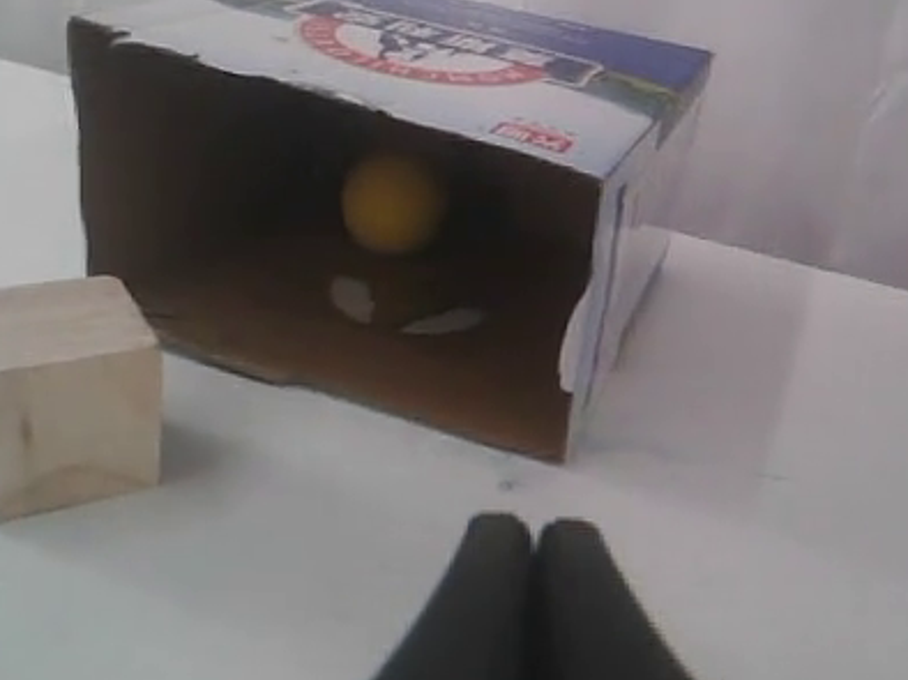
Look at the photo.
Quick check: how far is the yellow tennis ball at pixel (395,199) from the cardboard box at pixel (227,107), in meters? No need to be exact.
0.10 meters
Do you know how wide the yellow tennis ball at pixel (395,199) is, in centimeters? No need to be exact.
6 centimeters
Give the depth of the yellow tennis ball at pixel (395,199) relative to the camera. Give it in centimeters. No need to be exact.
62 centimeters
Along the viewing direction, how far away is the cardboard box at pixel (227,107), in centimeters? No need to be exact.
57 centimeters
